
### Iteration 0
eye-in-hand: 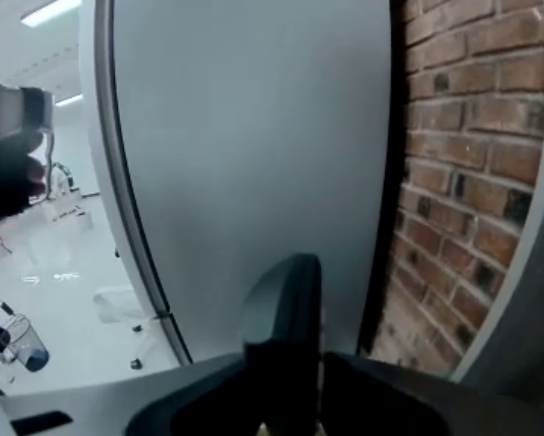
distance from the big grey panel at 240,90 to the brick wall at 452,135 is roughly 14.5 inches
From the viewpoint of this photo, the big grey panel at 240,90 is 14.3 inches away.
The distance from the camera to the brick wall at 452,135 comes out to 12.5 inches.

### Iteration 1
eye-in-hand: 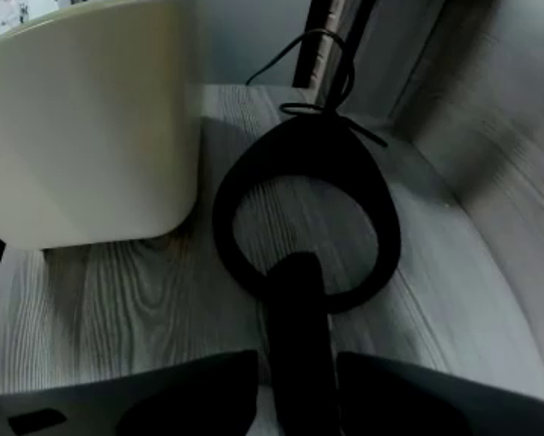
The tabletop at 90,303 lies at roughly 4.5 inches from the camera.
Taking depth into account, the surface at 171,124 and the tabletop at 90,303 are 4.6 inches apart.

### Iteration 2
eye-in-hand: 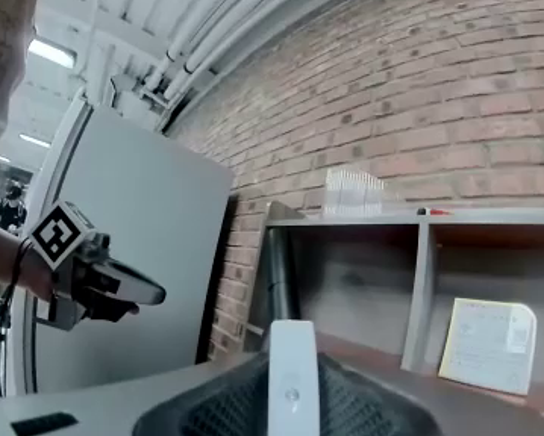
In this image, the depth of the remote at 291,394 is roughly 3.3 inches.
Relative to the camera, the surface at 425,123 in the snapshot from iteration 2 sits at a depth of 17.0 inches.
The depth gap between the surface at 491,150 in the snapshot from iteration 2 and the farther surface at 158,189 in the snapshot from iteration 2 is 13.3 inches.

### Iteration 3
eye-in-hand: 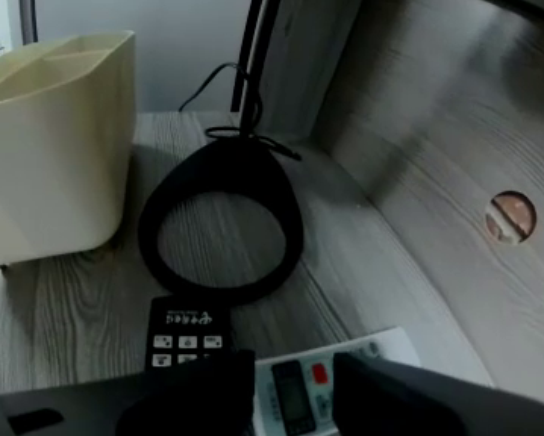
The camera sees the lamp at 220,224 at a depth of 8.2 inches.
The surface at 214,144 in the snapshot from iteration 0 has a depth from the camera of 15.3 inches.
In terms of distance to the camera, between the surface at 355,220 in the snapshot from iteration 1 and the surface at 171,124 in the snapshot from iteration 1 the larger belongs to the surface at 355,220 in the snapshot from iteration 1.
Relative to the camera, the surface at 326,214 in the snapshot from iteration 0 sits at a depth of 17.8 inches.
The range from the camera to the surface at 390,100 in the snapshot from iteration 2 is 20.4 inches.
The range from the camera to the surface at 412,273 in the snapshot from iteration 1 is 6.1 inches.
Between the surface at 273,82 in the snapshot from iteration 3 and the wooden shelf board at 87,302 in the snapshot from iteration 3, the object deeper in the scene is the surface at 273,82 in the snapshot from iteration 3.
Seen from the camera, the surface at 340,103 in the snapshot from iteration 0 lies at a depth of 15.1 inches.
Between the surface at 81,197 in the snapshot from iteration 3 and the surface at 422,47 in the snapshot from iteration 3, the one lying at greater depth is the surface at 422,47 in the snapshot from iteration 3.
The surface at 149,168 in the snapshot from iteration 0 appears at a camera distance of 15.2 inches.
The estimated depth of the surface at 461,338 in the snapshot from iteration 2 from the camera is 8.8 inches.
